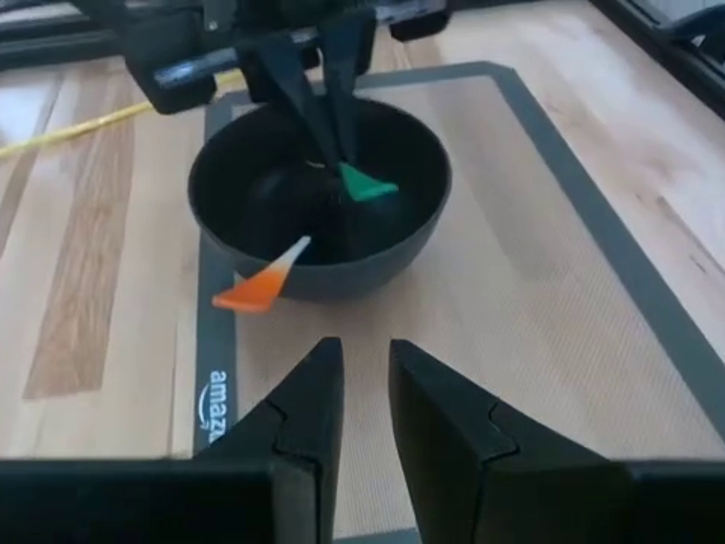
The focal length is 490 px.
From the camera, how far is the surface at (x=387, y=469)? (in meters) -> 0.246 meters
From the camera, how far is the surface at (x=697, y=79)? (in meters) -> 0.447 meters
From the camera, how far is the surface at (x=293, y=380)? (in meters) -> 0.081 meters
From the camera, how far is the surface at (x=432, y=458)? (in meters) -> 0.078 meters
